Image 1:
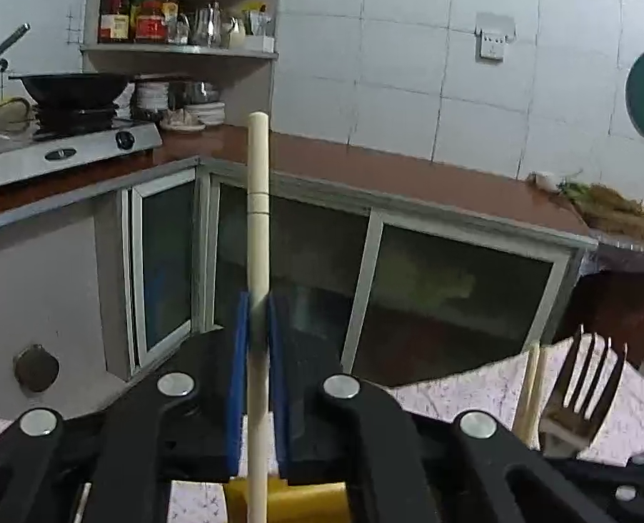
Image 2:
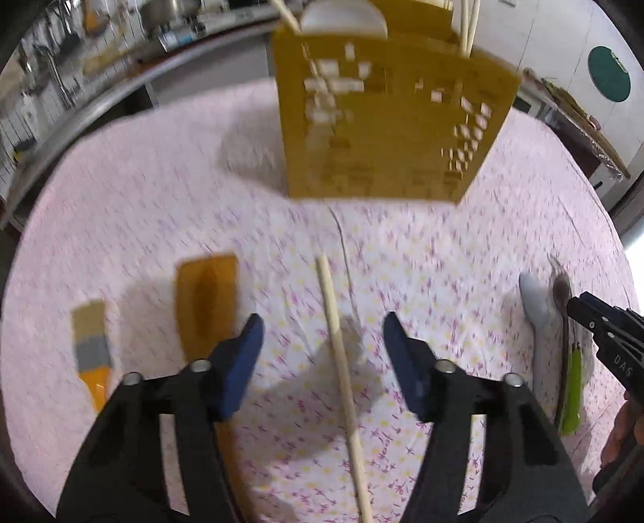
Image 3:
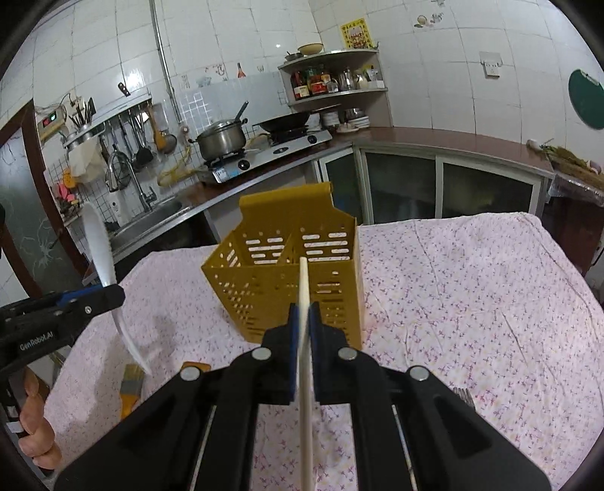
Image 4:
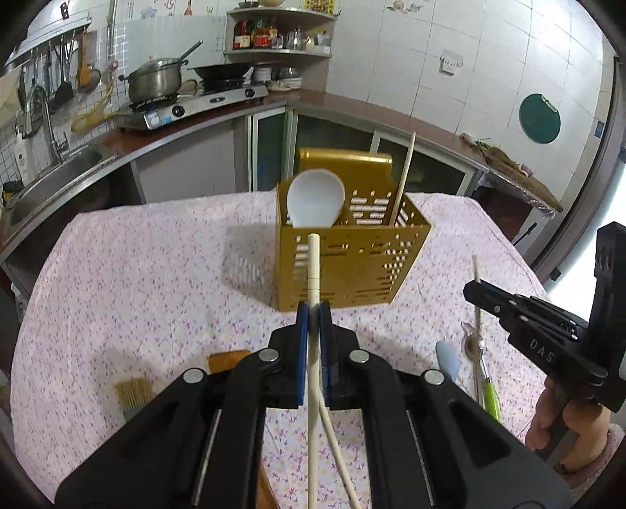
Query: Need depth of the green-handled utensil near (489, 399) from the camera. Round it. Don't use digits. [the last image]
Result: Twenty centimetres
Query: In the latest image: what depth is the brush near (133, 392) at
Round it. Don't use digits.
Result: Seventeen centimetres
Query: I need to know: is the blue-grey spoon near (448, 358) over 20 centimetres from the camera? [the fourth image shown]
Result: Yes
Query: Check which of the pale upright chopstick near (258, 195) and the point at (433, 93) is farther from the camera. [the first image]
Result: The point at (433, 93)
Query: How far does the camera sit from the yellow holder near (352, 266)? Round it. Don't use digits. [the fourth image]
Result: Twenty-four centimetres
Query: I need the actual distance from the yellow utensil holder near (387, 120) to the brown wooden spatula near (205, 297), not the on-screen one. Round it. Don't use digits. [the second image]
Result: Sixteen centimetres
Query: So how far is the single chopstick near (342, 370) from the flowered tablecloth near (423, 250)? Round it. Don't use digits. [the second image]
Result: Ten centimetres
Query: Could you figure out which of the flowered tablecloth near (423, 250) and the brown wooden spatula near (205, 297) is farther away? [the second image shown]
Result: The flowered tablecloth
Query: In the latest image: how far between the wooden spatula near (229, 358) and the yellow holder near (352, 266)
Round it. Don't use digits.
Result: Sixteen centimetres
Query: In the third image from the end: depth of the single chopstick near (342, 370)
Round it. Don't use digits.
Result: Thirteen centimetres
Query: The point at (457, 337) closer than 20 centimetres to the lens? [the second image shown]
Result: Yes
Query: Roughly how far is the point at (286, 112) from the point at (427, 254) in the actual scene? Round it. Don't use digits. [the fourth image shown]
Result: One hundred nineteen centimetres
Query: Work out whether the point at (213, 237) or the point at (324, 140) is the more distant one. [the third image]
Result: The point at (324, 140)
